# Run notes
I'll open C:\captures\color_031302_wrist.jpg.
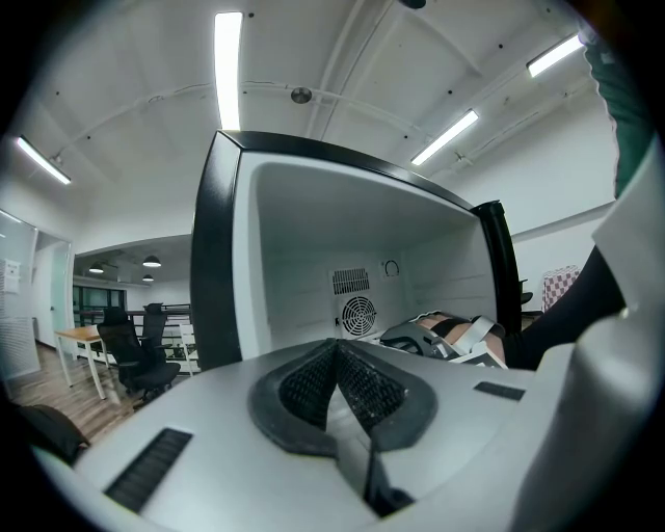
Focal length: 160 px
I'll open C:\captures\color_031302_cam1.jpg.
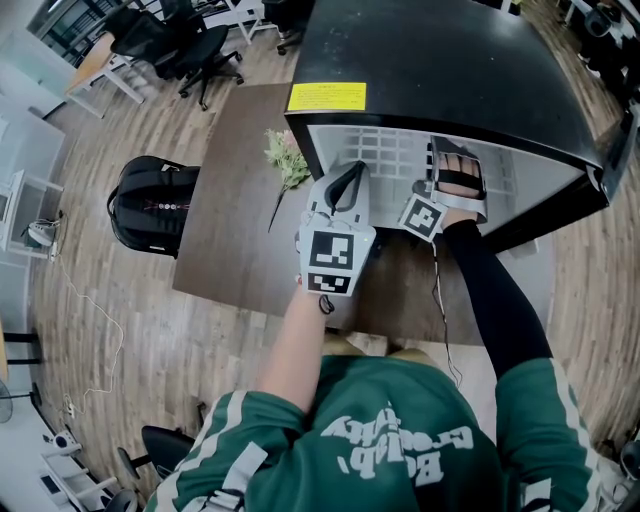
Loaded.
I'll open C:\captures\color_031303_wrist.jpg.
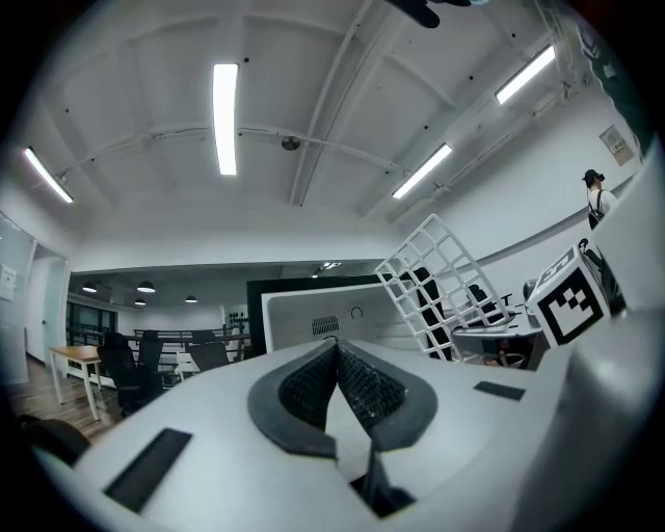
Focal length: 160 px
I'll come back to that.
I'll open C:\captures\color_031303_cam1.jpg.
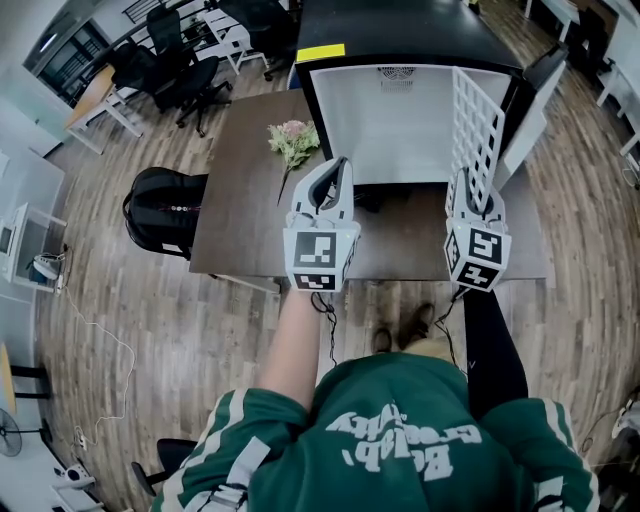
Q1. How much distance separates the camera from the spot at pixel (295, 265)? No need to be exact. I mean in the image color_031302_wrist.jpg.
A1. Around 11 inches.

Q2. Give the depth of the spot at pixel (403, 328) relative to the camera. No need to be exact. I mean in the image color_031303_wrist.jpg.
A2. Close to 16 inches.

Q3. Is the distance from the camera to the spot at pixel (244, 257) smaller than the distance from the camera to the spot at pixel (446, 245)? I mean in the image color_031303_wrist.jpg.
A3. yes

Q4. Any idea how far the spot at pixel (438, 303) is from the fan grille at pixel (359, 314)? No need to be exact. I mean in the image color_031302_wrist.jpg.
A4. I get 7 inches.

